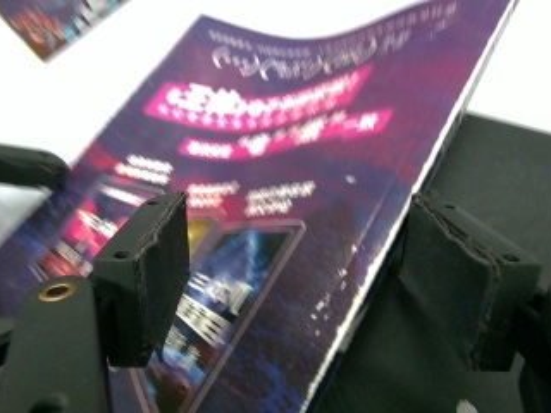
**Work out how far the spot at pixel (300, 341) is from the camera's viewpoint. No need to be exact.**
~9 cm.

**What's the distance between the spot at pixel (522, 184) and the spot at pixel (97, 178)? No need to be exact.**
~19 cm.

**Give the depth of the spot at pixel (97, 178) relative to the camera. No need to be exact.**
~19 cm.

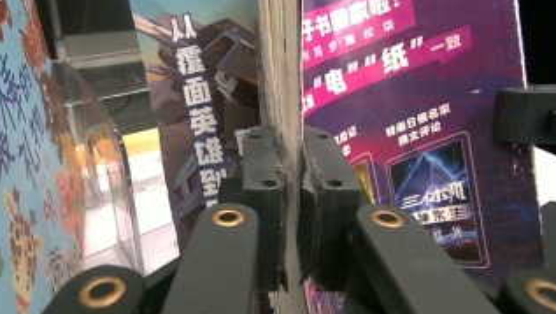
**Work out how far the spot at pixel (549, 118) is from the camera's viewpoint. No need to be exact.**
~17 cm.

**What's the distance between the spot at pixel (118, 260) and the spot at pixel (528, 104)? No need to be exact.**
~27 cm.

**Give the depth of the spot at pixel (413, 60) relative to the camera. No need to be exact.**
~17 cm.

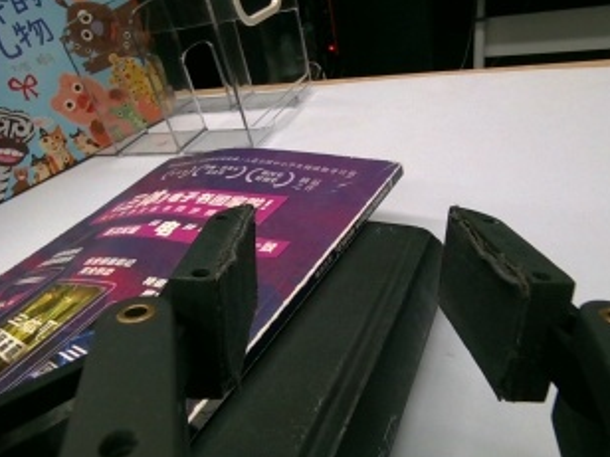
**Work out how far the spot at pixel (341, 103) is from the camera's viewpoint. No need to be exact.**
~42 cm.

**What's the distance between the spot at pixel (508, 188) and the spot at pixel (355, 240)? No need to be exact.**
~13 cm.

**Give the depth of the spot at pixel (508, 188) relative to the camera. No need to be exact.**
~25 cm.

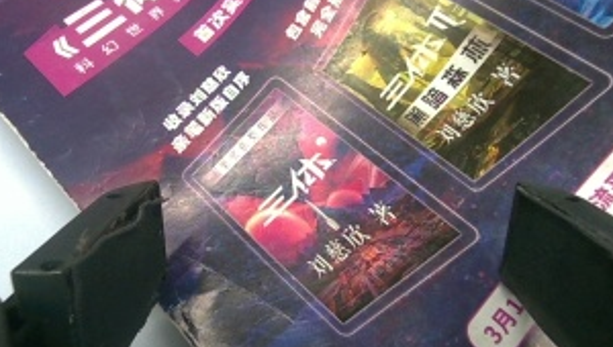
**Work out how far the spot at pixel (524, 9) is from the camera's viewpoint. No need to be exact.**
~12 cm.

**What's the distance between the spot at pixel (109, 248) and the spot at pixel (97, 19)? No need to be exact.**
~10 cm.

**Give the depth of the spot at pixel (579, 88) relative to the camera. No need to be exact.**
~11 cm.

